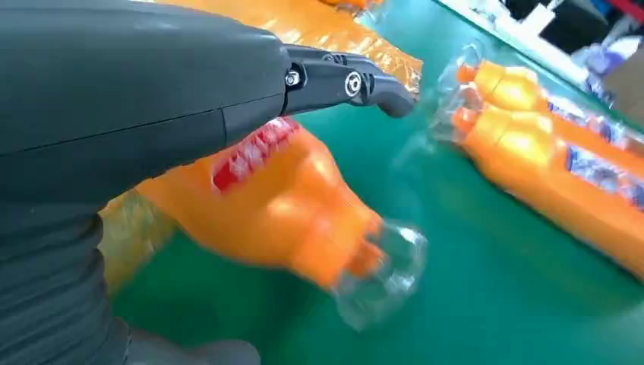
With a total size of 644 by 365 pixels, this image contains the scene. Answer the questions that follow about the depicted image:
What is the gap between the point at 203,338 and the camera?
16.6 centimetres

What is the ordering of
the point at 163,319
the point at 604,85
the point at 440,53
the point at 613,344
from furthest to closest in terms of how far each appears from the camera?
the point at 604,85 > the point at 440,53 > the point at 613,344 > the point at 163,319

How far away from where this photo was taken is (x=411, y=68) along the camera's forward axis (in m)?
0.446

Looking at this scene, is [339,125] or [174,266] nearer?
[174,266]

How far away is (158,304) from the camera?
16.9 cm

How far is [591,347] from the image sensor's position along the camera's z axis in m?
0.255

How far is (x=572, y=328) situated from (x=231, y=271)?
271mm

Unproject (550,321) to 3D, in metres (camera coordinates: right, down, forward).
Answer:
(0.177, 0.109, 0.256)

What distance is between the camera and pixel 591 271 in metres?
0.315

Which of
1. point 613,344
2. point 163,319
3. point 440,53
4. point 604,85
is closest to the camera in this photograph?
point 163,319

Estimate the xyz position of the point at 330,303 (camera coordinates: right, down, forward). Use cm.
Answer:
(0.2, 7.4, 20.2)

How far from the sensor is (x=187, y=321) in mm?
169

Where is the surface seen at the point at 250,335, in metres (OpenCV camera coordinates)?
(-0.042, 0.082, 0.175)

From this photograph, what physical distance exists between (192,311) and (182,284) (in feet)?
0.055

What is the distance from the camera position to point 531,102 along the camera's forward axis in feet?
1.252

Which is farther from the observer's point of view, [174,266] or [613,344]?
[613,344]

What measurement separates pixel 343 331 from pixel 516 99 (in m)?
0.342

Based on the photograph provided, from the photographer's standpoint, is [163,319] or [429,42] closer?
[163,319]

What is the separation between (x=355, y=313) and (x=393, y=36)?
457mm

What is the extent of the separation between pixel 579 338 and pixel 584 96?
2.033 ft

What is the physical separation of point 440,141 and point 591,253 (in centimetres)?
19.3

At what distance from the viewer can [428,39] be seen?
56.1cm

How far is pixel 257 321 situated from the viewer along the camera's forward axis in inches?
7.12
